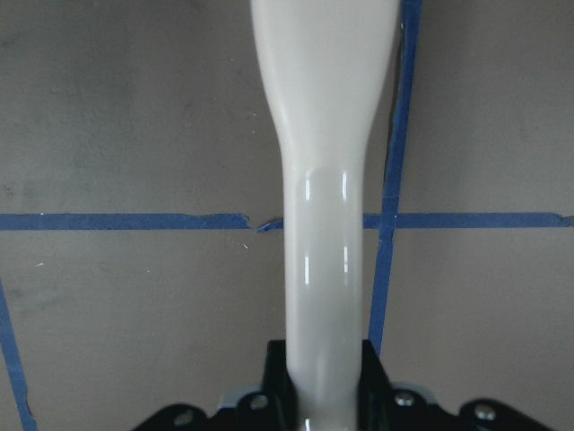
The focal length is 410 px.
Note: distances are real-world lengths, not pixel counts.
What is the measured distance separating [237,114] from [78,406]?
232 mm

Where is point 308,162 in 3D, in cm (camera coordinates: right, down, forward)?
(0.5, -1.4, 11.8)

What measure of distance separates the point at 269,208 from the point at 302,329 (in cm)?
12.6

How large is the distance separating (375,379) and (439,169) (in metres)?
0.15

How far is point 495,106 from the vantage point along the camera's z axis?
22.8cm

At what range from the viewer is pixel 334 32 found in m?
0.11

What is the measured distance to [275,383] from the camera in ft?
0.41

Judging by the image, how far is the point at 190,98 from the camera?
21.9 centimetres

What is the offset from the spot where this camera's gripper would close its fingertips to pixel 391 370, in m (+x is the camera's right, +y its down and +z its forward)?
(0.059, 0.051, 0.131)

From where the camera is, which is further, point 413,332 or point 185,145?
point 413,332

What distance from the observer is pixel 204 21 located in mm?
206

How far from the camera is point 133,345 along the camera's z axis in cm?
27.2

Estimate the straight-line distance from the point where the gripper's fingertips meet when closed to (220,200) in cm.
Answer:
11.7

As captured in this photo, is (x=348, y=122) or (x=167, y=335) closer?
(x=348, y=122)

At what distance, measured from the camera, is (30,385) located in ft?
0.92

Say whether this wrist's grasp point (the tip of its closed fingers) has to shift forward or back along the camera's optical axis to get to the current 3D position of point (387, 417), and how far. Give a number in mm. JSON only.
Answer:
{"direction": "back", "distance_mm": 52}

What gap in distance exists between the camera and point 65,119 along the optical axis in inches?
8.63

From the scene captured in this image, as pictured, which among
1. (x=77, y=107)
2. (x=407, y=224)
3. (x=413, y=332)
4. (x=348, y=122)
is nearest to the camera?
(x=348, y=122)

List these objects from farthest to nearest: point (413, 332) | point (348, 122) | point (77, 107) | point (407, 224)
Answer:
1. point (413, 332)
2. point (407, 224)
3. point (77, 107)
4. point (348, 122)

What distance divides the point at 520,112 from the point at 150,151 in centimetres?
20.6

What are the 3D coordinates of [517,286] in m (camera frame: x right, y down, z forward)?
(0.148, 0.049, 0.272)

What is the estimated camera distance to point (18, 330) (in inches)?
10.38

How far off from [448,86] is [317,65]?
137 millimetres

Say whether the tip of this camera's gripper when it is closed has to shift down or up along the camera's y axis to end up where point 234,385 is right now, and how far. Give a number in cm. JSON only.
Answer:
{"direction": "down", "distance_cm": 6.0}

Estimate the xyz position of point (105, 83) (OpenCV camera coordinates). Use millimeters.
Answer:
(-97, -67, 214)

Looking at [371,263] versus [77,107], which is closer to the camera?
[77,107]

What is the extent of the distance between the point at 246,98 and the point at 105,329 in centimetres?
17.3
